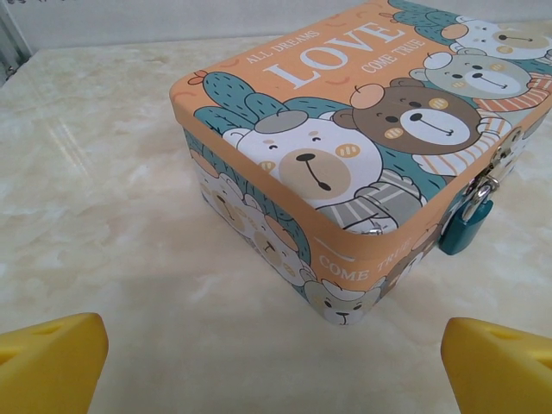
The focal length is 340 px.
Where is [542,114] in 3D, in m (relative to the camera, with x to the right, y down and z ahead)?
(0.122, -0.043, 0.150)

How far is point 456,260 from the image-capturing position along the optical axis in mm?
175

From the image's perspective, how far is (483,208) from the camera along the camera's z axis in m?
0.163

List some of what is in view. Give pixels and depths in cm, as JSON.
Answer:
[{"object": "marbled worktop", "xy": [96, 191], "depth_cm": 22.4}, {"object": "teal padlock", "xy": [466, 226], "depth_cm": 16.1}]

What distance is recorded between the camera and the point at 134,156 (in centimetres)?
24.6

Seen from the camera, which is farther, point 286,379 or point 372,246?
point 286,379

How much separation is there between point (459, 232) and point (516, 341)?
9.9 cm

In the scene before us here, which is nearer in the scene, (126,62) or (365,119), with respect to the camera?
(365,119)

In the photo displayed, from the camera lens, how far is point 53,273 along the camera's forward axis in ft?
0.601

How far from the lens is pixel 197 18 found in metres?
0.398

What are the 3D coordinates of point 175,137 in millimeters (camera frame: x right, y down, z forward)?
(-72, -55, 259)

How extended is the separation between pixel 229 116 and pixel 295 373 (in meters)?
0.113

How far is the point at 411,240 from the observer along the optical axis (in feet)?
0.417

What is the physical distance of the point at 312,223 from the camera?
116 millimetres

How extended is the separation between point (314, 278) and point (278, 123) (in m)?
0.065

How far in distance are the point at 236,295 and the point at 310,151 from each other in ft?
0.275

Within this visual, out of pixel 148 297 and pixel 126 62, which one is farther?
pixel 126 62

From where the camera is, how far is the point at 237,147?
130mm
